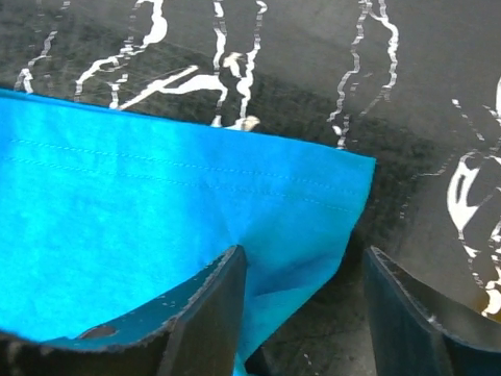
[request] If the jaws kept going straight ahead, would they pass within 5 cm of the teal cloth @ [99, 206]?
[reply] no
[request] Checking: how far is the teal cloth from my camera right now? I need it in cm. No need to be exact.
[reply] ~15 cm
